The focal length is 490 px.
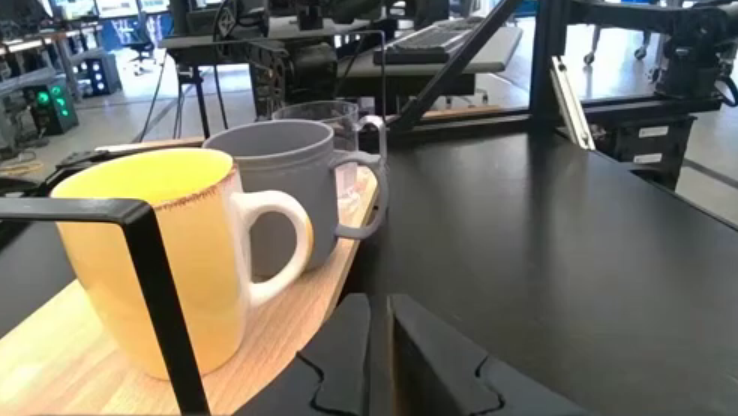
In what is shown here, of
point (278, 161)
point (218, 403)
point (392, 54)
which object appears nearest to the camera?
point (218, 403)

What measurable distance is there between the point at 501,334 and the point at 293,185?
17.3 cm

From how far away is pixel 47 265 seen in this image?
45.7 centimetres

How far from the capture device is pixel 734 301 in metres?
0.354

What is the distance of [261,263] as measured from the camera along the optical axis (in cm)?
27.6

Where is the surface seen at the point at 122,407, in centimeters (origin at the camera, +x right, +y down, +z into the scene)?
(-11.9, 9.6, 21.9)

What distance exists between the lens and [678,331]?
32.6 cm

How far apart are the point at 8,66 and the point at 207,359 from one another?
4939mm

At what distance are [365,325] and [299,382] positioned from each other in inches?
0.93

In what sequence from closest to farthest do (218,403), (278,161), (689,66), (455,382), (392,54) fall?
1. (455,382)
2. (218,403)
3. (278,161)
4. (689,66)
5. (392,54)

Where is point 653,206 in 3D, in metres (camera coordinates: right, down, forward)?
(0.280, -0.001, 0.499)

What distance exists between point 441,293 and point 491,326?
5.1 cm

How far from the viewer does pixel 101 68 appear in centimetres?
471.8

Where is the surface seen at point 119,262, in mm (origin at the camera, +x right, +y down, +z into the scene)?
(-102, 22, 190)

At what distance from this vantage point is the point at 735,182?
2633 mm

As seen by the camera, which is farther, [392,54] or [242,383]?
[392,54]

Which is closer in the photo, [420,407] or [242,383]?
[420,407]

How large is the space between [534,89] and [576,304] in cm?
46.3

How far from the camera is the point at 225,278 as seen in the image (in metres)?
0.220

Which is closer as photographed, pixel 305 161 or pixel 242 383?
pixel 242 383

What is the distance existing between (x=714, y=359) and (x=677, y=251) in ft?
0.447

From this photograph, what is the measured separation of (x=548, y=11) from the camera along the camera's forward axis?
69.2 centimetres

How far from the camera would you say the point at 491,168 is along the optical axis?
618mm
